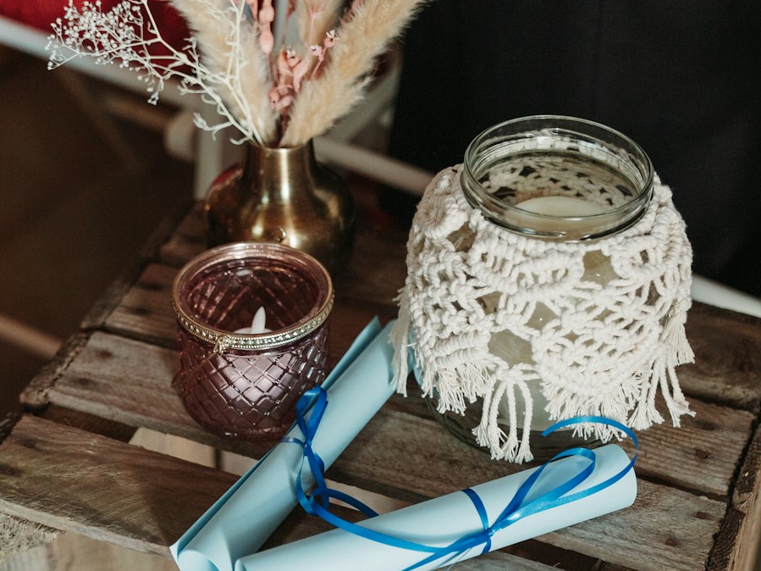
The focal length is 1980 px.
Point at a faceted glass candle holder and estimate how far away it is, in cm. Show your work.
Position in the image: (251, 358)
Opposite edges: (236, 437), (264, 244)
Size in the image = √((264 - 236)² + (437 - 244)²) = 195 px
Physical size ≈ 10.4 cm
Depth = focal length · physical size / size in the image = 1980 · 10.4 / 195 = 105.6 cm
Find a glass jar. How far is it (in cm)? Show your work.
Position in the image: (557, 210)
Opposite edges: (476, 446), (572, 119)
Size in the image = √((572 - 476)² + (446 - 119)²) = 341 px
Physical size ≈ 17.9 cm
Depth = focal length · physical size / size in the image = 1980 · 17.9 / 341 = 103.9 cm
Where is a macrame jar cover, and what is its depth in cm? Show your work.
Position in the image: (544, 318)
Opposite edges: (402, 303), (683, 334)
Size in the image = √((683 - 402)² + (334 - 303)²) = 283 px
Physical size ≈ 14.4 cm
Depth = focal length · physical size / size in the image = 1980 · 14.4 / 283 = 100.7 cm
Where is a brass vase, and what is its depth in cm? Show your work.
Position in the image: (283, 203)
Opposite edges: (211, 187), (353, 221)
Size in the image = √((353 - 211)² + (221 - 187)²) = 146 px
Physical size ≈ 8.4 cm
Depth = focal length · physical size / size in the image = 1980 · 8.4 / 146 = 113.9 cm
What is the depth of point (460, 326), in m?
1.004
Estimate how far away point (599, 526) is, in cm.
102.5
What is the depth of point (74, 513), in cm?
102.9
